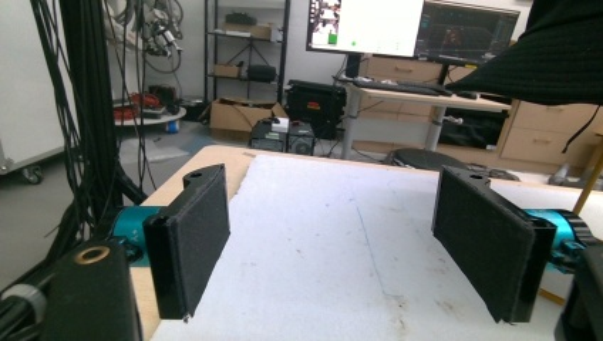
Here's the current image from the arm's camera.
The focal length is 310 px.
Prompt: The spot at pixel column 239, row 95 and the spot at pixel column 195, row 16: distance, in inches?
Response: Approx. 31.8 inches.

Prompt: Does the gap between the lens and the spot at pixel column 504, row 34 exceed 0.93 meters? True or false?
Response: True.

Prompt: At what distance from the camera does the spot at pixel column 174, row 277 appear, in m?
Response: Approx. 0.071 meters.

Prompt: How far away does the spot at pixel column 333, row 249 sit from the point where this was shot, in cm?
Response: Approx. 25.6 centimeters.

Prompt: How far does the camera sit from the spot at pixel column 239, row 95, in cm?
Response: Approx. 310.6 centimeters.

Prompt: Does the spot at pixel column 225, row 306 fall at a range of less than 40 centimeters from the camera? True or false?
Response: True.

